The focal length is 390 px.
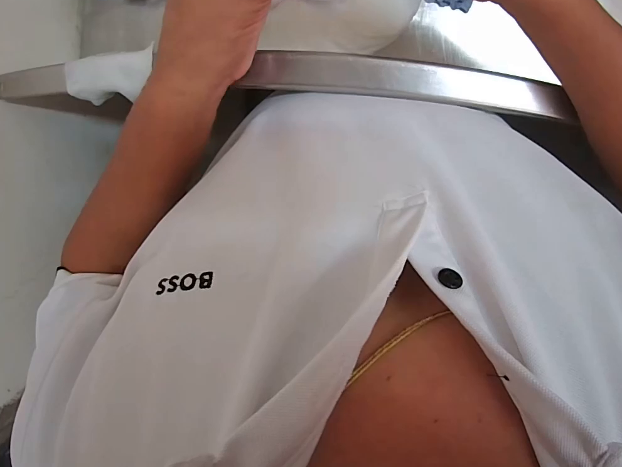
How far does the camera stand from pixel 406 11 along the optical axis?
367 mm

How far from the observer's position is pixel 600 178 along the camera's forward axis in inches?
9.88

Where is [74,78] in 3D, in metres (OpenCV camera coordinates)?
(-0.218, -0.136, 0.283)

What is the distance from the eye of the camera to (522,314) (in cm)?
13.8

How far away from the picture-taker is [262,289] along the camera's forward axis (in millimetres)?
162

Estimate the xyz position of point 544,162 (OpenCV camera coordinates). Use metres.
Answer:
(0.150, -0.043, 0.213)

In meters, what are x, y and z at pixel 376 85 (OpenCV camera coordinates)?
(0.050, -0.113, 0.277)

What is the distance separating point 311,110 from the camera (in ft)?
0.864

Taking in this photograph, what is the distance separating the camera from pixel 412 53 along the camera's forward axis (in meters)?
0.383

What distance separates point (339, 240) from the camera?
17.5 centimetres

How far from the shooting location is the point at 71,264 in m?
0.275

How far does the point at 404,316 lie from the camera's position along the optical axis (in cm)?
16.0
